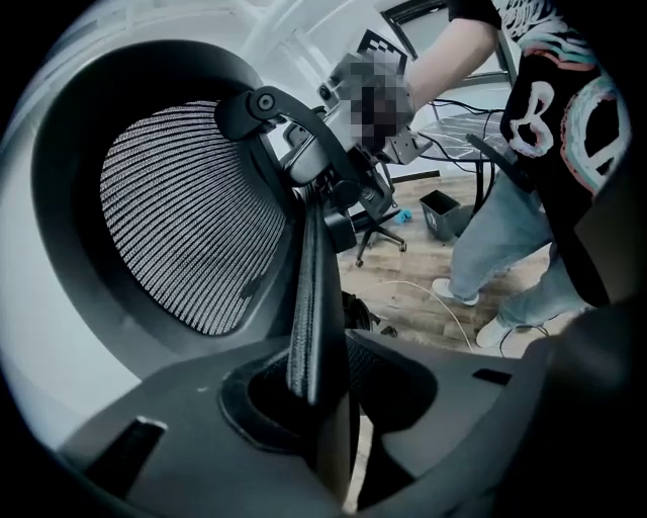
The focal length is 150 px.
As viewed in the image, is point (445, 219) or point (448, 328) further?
point (445, 219)

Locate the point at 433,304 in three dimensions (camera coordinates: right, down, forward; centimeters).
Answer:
(66.1, 28.3, 77.7)

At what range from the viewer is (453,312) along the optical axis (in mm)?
679

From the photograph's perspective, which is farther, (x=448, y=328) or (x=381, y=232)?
(x=381, y=232)

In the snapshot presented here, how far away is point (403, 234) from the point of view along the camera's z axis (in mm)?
1204

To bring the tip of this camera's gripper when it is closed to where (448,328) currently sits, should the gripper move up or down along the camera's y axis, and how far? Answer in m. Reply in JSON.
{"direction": "down", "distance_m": 0.338}

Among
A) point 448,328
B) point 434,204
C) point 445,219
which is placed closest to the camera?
point 448,328

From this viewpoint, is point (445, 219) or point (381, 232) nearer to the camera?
point (445, 219)

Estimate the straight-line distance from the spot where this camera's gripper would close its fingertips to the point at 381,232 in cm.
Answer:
121.0

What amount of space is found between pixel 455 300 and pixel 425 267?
0.31 metres

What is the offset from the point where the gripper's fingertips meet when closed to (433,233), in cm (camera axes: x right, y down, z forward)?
(84.7, -23.8, 91.5)

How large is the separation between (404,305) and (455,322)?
0.32 metres

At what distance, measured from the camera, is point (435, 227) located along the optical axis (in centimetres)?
94.3

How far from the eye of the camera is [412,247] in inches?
42.74

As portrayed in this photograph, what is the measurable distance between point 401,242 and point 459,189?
2.879 feet

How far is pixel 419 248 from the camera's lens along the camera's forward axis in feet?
3.43

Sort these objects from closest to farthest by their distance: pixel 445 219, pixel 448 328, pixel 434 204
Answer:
pixel 448 328
pixel 445 219
pixel 434 204

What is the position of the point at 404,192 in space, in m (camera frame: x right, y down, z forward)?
(0.912, -0.716, 1.504)

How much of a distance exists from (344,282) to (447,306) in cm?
76.8

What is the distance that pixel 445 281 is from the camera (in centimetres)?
77.5

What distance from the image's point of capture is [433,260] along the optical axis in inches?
36.59

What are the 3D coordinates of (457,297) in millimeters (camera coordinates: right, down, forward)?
(745, 227, 667)

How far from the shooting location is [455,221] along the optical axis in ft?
2.68

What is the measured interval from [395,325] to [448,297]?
353 millimetres

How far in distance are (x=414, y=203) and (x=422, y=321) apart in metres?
1.12

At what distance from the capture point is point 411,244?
1.10 meters
